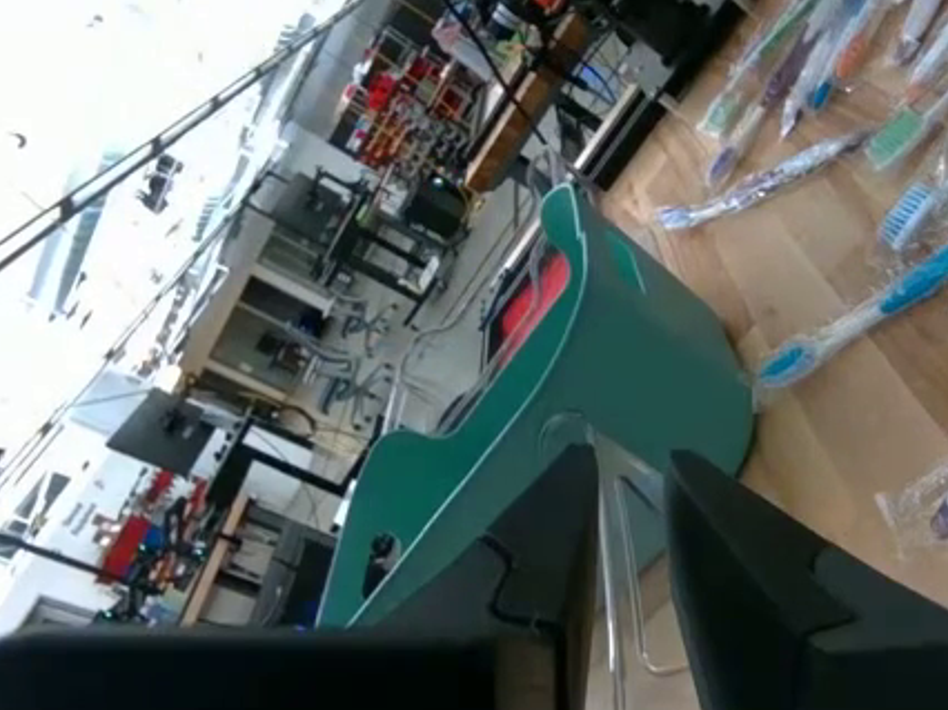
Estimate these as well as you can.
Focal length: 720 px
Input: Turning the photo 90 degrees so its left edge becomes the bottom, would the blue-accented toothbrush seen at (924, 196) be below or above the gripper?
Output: above
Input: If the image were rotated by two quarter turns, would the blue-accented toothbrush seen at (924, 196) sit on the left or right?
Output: left
